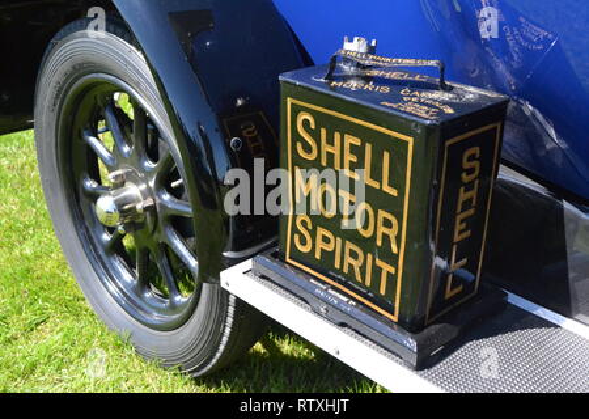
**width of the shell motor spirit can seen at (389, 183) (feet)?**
0.9

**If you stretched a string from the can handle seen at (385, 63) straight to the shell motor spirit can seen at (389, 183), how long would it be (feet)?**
0.5

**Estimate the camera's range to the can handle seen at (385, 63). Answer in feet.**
4.1

